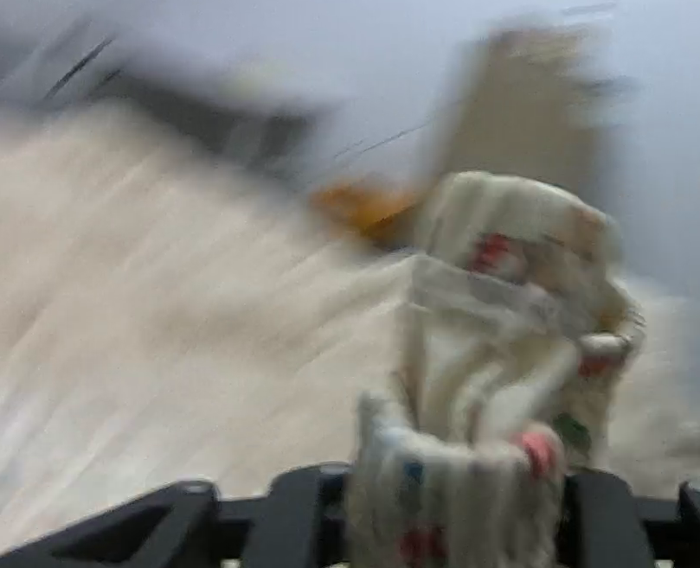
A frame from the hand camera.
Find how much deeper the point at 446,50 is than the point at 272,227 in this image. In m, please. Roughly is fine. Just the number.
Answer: 0.7
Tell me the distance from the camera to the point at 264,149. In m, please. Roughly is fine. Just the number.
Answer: 2.1
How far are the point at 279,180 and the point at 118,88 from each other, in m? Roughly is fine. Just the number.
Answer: 0.8
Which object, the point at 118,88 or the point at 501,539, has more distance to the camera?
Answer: point at 118,88
